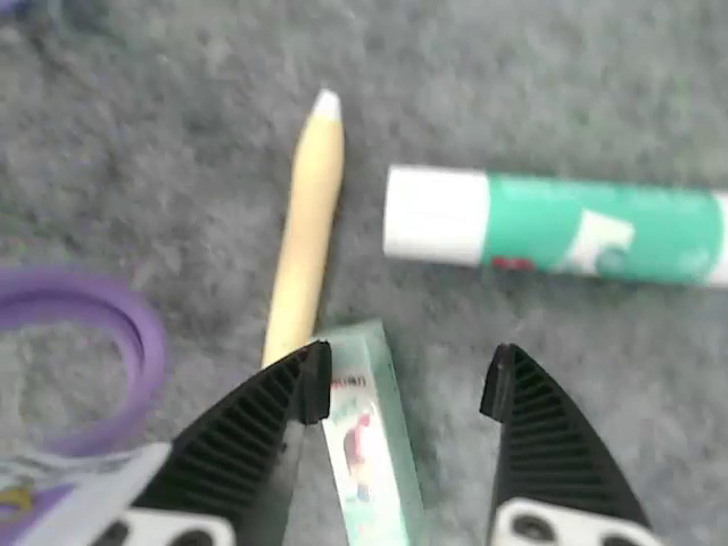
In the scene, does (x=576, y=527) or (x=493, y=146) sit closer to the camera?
(x=576, y=527)

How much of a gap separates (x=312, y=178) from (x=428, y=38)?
4.2cm

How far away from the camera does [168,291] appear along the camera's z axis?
0.455 ft

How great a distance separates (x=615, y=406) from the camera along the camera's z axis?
0.134 m

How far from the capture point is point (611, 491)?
3.25 inches

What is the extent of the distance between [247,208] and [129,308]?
4.4cm

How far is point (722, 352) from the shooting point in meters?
0.129

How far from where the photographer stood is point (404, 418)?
0.139 m

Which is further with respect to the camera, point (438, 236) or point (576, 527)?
point (438, 236)

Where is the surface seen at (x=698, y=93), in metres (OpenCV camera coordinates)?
(0.077, -0.039, 0.117)

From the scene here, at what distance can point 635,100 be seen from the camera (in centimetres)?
11.9

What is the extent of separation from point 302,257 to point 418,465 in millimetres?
67

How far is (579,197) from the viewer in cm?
11.1

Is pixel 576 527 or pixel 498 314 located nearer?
pixel 576 527

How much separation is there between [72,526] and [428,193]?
0.086 metres

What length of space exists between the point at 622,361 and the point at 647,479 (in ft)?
0.115

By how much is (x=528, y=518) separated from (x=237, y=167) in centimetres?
9.9

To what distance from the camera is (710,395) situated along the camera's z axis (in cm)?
13.1

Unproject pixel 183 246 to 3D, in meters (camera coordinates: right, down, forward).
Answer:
(-0.046, -0.006, 0.136)

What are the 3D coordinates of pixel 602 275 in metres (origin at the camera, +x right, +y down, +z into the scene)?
(0.055, 0.002, 0.116)

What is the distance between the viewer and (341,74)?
0.404 ft
